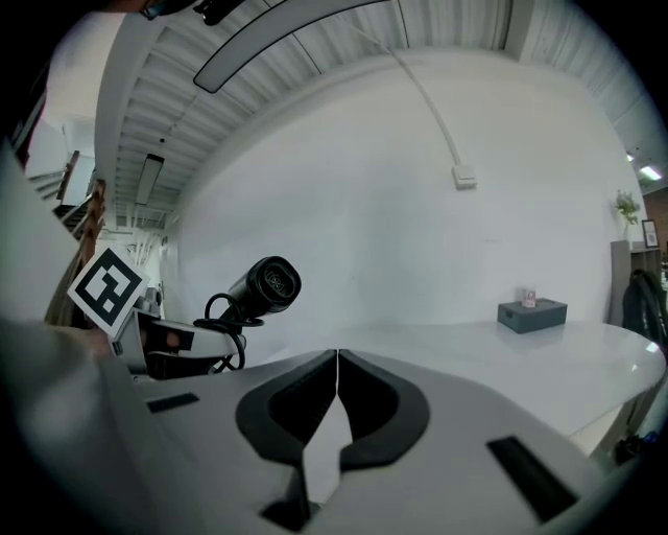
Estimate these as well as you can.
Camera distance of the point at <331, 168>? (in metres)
0.713 m.

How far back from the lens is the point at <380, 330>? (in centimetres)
63.0 cm.

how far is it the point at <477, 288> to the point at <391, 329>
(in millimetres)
383 mm.

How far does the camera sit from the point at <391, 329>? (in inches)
24.0 in.

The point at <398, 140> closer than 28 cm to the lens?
No.

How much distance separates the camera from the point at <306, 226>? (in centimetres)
77.3 cm.

